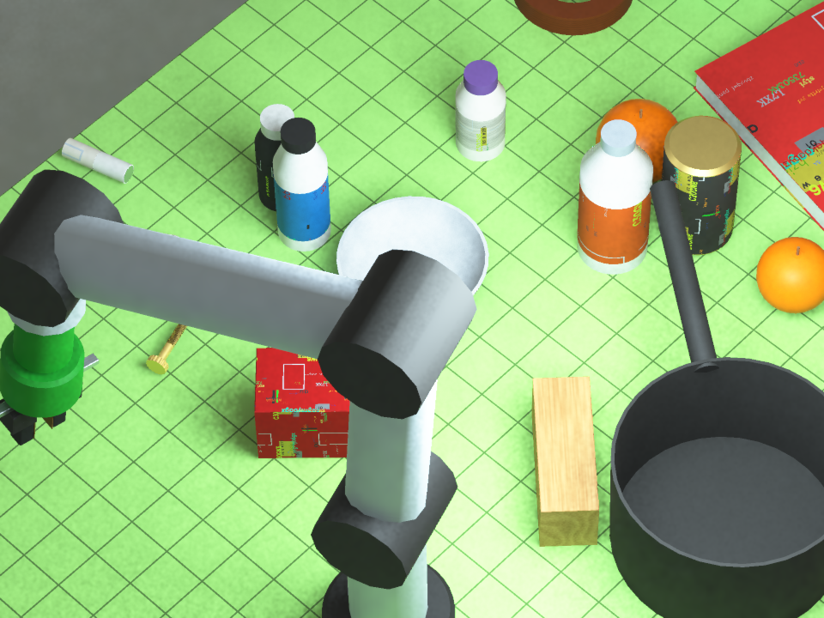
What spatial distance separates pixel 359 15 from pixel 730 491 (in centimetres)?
61.1

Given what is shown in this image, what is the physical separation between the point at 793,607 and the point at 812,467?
14.5 cm

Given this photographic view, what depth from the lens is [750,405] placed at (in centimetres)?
290.0

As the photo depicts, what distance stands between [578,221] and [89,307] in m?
0.432

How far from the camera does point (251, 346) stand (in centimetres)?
300.6

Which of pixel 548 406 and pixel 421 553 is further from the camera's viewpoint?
pixel 548 406

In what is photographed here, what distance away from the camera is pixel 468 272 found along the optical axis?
9.943 ft

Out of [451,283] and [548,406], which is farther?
[548,406]

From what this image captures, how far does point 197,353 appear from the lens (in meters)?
3.003

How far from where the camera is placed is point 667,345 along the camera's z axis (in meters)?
3.001

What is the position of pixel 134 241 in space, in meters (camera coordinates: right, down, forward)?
(-0.207, -0.050, 2.594)

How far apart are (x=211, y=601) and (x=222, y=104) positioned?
1.706 ft

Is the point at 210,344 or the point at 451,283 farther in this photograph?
the point at 210,344

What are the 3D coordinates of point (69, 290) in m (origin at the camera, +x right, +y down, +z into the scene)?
(-0.259, -0.014, 2.632)

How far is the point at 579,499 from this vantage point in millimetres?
2847

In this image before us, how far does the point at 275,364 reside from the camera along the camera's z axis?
9.539 feet

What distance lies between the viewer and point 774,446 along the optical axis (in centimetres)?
293.4
